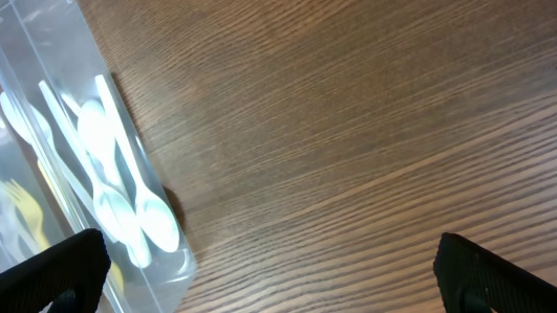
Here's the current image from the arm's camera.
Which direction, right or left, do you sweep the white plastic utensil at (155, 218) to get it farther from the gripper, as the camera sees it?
Left
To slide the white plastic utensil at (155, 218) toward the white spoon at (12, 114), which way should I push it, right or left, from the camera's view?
Left
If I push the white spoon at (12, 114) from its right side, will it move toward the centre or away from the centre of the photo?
Away from the centre
